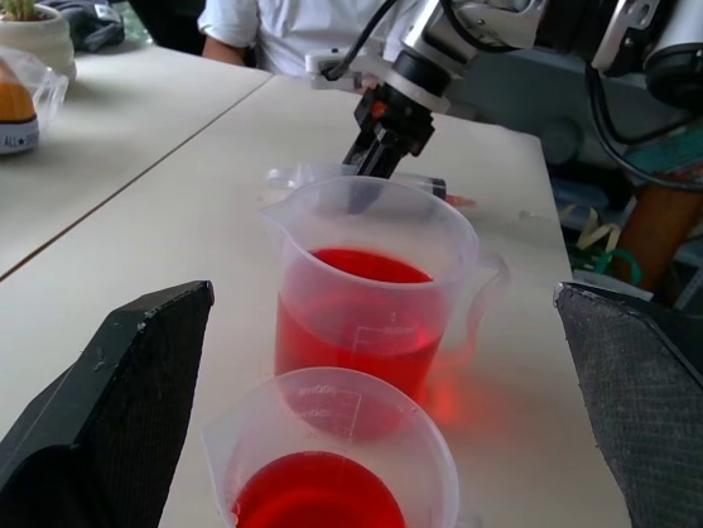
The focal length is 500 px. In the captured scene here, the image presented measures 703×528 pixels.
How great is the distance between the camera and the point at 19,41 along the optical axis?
0.469m

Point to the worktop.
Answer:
(86, 276)

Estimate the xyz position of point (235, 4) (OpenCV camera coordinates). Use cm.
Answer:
(-20.5, -45.9, 86.5)

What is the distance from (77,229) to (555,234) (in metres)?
0.400

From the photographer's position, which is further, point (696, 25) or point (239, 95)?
point (239, 95)

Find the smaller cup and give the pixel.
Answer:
[337, 490]

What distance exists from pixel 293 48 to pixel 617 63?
27.52 inches

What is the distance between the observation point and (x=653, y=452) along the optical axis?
0.231 ft

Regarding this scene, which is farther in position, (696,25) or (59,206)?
(59,206)

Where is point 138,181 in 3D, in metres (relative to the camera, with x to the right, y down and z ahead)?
(-0.180, -0.070, 0.413)

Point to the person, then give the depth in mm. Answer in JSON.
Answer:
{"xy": [301, 10], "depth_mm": 872}

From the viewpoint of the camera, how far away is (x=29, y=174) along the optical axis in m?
0.391

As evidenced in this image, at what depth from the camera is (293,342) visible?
231 millimetres

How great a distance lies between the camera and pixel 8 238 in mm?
324

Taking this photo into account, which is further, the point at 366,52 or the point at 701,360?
the point at 366,52

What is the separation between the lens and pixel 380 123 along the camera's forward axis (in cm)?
36.8

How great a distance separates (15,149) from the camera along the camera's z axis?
1.317 feet

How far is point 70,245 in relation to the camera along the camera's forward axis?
330 millimetres

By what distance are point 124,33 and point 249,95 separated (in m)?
0.247

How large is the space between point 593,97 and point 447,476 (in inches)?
11.13
